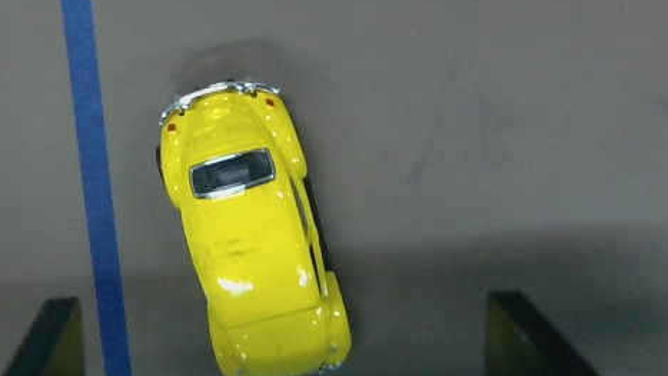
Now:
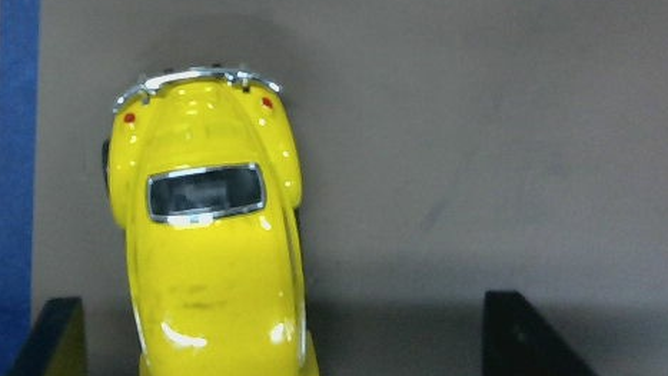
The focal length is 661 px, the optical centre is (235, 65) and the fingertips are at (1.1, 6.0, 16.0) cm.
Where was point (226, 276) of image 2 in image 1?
[253, 230]
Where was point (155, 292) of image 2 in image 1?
[205, 247]
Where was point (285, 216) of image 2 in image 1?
[293, 184]
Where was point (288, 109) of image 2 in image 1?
[287, 105]
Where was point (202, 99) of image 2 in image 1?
[221, 106]
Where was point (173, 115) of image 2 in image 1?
[202, 120]
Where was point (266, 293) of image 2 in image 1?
[284, 239]
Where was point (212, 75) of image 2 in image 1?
[227, 88]
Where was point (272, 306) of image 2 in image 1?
[290, 248]
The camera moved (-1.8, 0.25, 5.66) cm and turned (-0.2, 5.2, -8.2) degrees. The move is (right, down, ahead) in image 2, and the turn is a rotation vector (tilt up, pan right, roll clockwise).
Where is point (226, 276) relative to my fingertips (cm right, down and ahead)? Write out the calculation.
In image 1: (253, 230)
Lens distortion: small
With the camera's turn undone = (253, 230) rotated by (0.2, -5.2, 8.2) degrees = (170, 225)
Shift in x = 170 − 226 = -56 px
Pixels from centre = 170 − 235 = -65 px
Depth = (focal length × move right − pixels from centre × move ahead) / shift = (661 × (-1.8) − (-65) × 5.66) / (-56) = (-1189.8 − (-367.9)) / (-56) = -821.9 / (-56) = 14.7 cm
Right of the camera = (x − centre x) × depth / focal length = (226 − 235) × 14.7 / 661 = -0.2 cm
Down from the camera = (y − centre y) × depth / focal length = (276 − 65) × 14.7 / 661 = 4.7 cm
From the fingertips = (right, down, depth) − fingertips = (-0.2, 4.7, 14.7) − (1.1, 6.0, 16.0) = (-1.3, -1.3, -1.3) cm
Is that point where the fingertips would close? maybe
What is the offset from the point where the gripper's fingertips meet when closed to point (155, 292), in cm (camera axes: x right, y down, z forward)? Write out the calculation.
In image 1: (205, 247)
Lens distortion: small
With the camera's turn undone = (205, 247) rotated by (0.2, -5.2, 8.2) degrees = (119, 236)
Shift in y = 236 − 292 = -56 px
Pixels from centre = 236 − 65 = 171 px
Depth = (focal length × move down − pixels from centre × move ahead) / shift = (661 × 0.25 − 171 × 5.66) / (-56) = (165.25 − 967.86) / (-56) = -802.61 / (-56) = 14.3 cm
Right of the camera = (x − centre x) × depth / focal length = (155 − 235) × 14.3 / 661 = -1.7 cm
Down from the camera = (y − centre y) × depth / focal length = (292 − 65) × 14.3 / 661 = 4.9 cm
From the fingertips = (right, down, depth) − fingertips = (-1.7, 4.9, 14.3) − (1.1, 6.0, 16.0) = (-2.8, -1.1, -1.7) cm
Is that point where the fingertips would close? maybe
